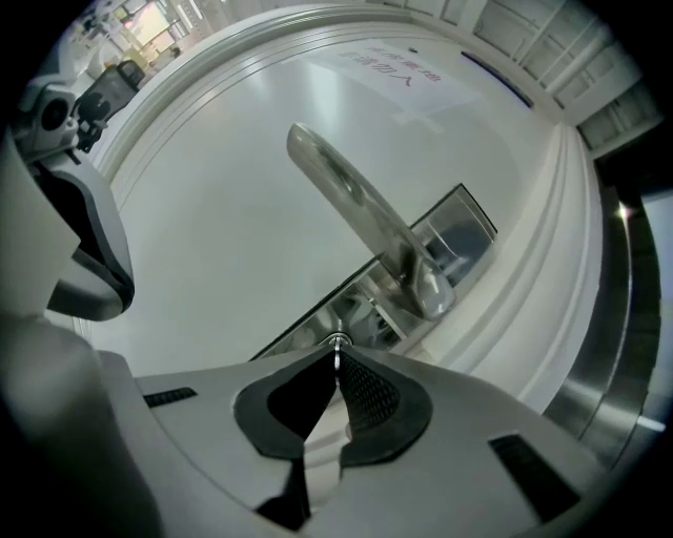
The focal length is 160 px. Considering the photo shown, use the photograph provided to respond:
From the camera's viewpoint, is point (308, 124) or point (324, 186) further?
point (308, 124)

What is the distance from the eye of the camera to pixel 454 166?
0.449 feet

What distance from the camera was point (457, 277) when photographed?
125 mm

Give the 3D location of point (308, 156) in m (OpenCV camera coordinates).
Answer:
(-0.015, -0.059, 0.073)

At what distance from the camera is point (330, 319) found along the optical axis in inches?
4.88

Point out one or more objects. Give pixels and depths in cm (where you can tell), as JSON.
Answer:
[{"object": "small silver key", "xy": [337, 342]}, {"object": "long silver lever handle", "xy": [358, 211], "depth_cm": 7.4}, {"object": "plain white door", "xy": [243, 243], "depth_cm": 14.0}]

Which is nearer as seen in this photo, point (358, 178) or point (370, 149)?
point (358, 178)

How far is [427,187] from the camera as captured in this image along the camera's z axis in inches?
5.37

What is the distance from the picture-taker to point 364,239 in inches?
3.18

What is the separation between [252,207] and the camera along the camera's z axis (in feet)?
0.47

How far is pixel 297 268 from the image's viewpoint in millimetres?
136

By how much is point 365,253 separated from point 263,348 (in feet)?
0.42

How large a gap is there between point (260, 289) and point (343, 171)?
119 mm

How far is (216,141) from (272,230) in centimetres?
17.8

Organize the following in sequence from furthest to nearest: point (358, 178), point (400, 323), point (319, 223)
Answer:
1. point (319, 223)
2. point (400, 323)
3. point (358, 178)

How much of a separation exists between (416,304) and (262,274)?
0.414ft

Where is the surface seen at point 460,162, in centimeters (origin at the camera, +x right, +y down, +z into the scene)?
(14.1, -12.3, 13.7)

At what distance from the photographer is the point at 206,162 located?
0.492ft
